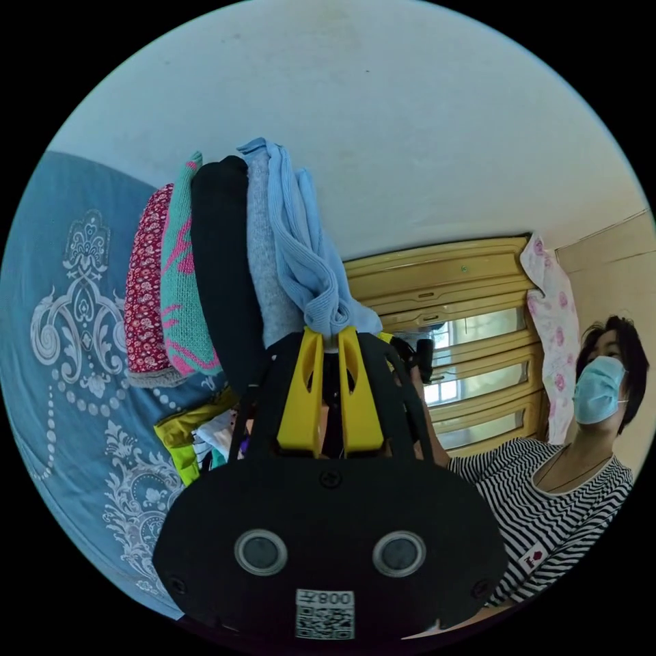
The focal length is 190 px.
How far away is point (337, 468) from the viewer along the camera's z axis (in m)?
0.050
